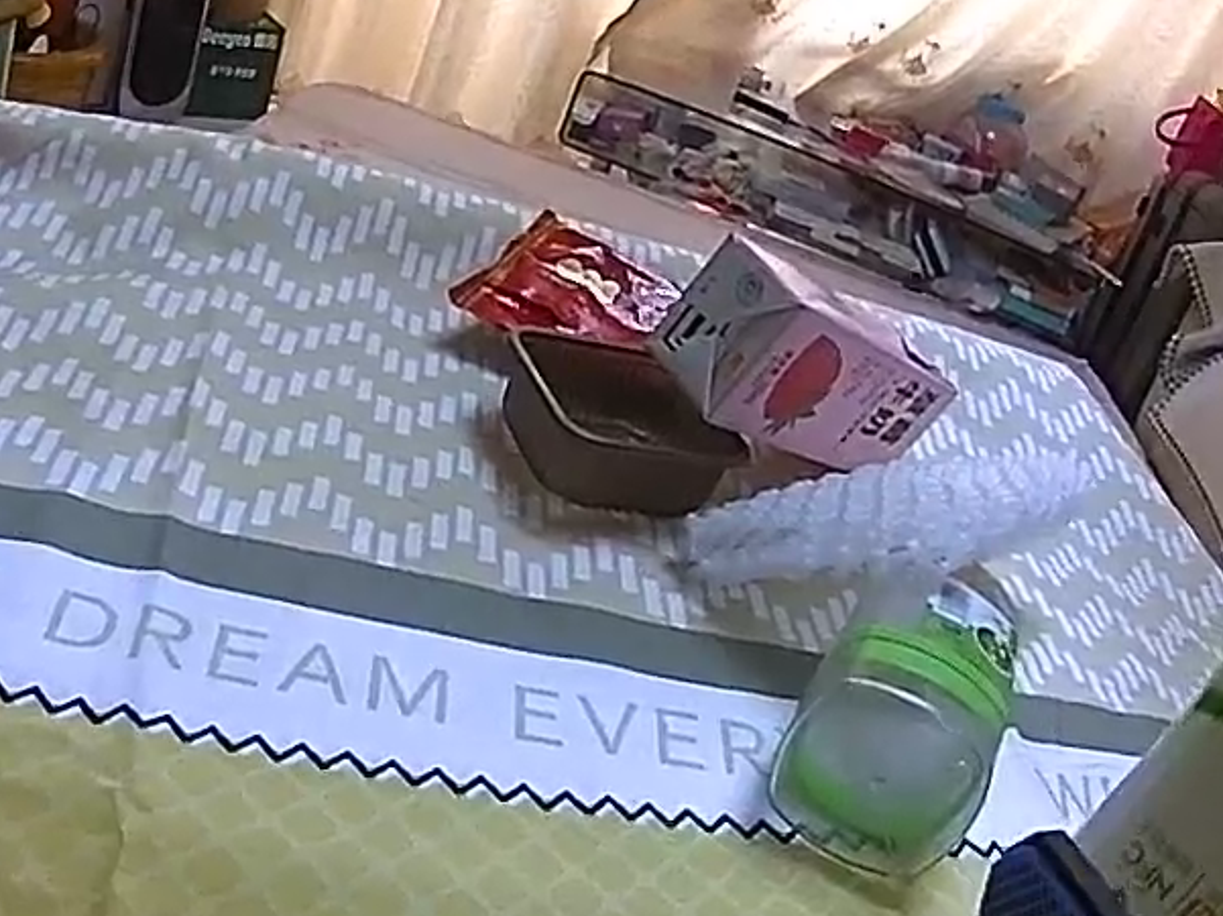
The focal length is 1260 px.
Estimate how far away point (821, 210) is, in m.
2.50
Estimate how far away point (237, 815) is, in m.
0.25
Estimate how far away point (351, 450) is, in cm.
36.9
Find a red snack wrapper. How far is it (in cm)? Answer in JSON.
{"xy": [554, 277], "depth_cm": 45.1}
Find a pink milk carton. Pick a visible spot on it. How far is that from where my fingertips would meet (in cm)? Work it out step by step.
Where the fingertips would meet: pixel (457, 841), depth ≈ 13.1 cm
Pink milk carton: pixel (780, 361), depth ≈ 36.3 cm
Ahead = object depth - fingertip depth = 36.3 - 13.1 = 23.2 cm
Right of the fingertips ≈ 9.6 cm
Down from the fingertips ≈ -8.1 cm
Total distance = √(ahead² + right² + down²) = √(23.2² + 9.6² + (-8.1)²) = 26.4 cm
